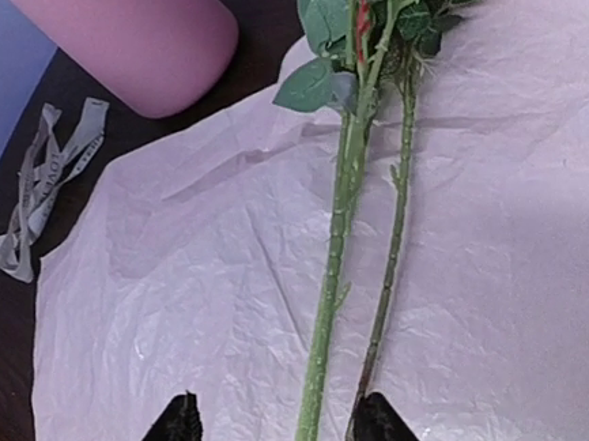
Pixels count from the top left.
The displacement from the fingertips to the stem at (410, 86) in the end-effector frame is 3.0 in to the right, 1.2 in up and 7.2 in forward.
